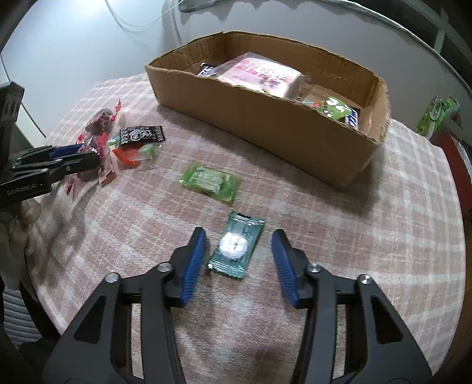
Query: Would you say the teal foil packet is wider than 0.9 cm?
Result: Yes
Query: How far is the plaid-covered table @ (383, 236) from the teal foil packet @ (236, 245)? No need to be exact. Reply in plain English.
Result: Straight-line distance, the plaid-covered table to the teal foil packet: 13 cm.
